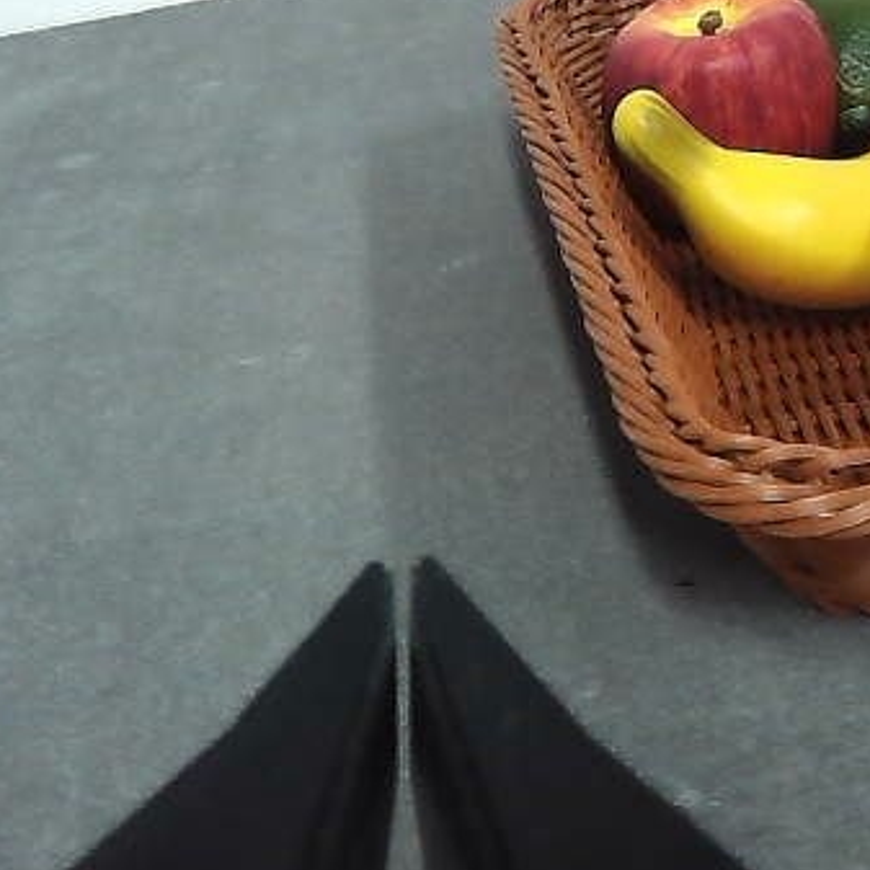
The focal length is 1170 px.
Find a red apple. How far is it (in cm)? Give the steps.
Location: (731, 47)
Edges: (609, 48), (835, 73)
Size in the image = sqrt((835 - 609)^2 + (73 - 48)^2) = 227 px
Real size ≈ 6.5 cm
Distance from the camera = focal length * real size / size in the image = 1170 * 6.5 / 227 = 33.5 cm
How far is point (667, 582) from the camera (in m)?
0.269
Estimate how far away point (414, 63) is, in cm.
56.9
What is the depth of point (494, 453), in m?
0.316
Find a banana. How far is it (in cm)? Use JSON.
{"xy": [811, 233], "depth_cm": 29.4}
